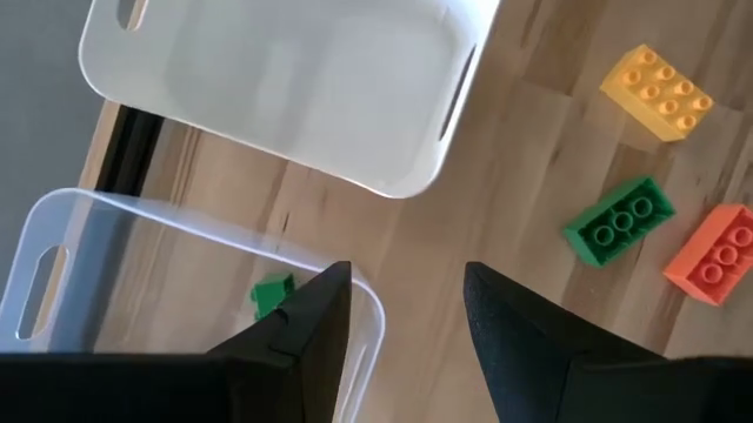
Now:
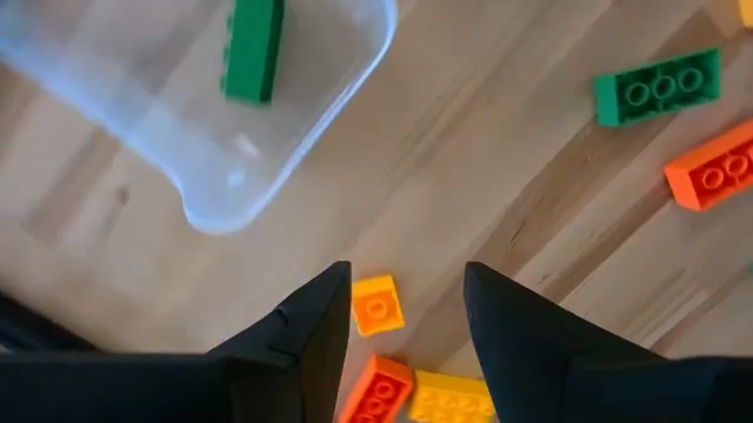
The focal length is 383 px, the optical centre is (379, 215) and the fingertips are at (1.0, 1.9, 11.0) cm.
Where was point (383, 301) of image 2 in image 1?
out of view
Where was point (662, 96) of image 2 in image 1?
[626, 229]
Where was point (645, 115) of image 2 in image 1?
[619, 248]
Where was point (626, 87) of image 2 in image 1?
[591, 233]
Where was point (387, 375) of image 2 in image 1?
out of view
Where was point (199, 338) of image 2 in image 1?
out of view
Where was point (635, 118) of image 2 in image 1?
[612, 252]
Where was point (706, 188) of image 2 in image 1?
[711, 283]
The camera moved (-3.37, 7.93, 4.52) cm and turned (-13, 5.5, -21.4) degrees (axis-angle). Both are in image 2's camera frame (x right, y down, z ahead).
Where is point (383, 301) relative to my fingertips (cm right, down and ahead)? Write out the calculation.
In image 1: out of view, so can't triangulate
Depth ~ 26.5 cm
Right of the camera = (x - centre x) * depth / focal length = (383 - 379) * 26.5 / 383 = 0.3 cm
Down from the camera = (y - centre y) * depth / focal length = (301 - 215) * 26.5 / 383 = 6.0 cm
From the fingertips = (right, down, depth) - fingertips = (0.3, 6.0, 26.5) - (1.0, 1.9, 11.0) = (-0.7, 4.1, 15.5) cm
Between the fingers? no
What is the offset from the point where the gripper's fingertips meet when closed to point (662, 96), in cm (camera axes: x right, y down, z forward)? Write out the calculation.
In image 1: (626, 229)
Lens distortion: small
Without the rotation = (626, 229) rotated by (13, -5.5, 21.4) degrees = (571, 223)
Shift in y = 223 - 96 = 127 px
Pixels from centre = 223 - 215 = 8 px
Depth = (focal length * move down - pixels from centre * move ahead) / shift = (383 * 7.93 - 8 * 4.52) / 127 = (3037.19 - 36.16) / 127 = 3001.03 / 127 = 23.6 cm
Right of the camera ~ 17.8 cm
Down from the camera ~ -7.4 cm
From the fingertips = (right, down, depth) - fingertips = (17.8, -7.4, 23.6) - (1.0, 1.9, 11.0) = (16.8, -9.3, 12.6) cm
Between the fingers? no
